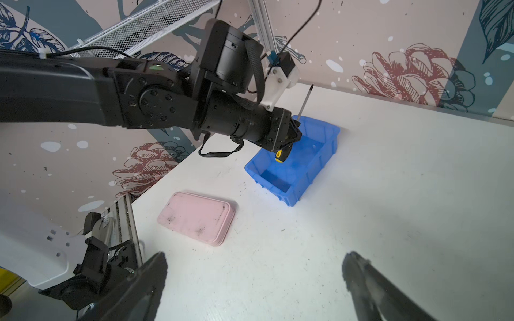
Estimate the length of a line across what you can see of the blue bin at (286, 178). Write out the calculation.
Real size ≈ 20.3 cm
Opposite edges: (267, 189), (320, 120)
Apparent size = √((320 − 267)² + (189 − 120)²) = 87 px
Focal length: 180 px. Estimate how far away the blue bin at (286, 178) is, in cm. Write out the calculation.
Depth = focal length × real size ÷ apparent size = 180 × 20.3 ÷ 87 = 42.0 cm
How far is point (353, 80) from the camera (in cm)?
56.2
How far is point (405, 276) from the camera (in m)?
0.258
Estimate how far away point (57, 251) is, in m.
0.270
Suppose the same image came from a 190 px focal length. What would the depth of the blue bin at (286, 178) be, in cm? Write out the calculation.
Depth = focal length × real size ÷ apparent size = 190 × 20.3 ÷ 87 = 44.3 cm
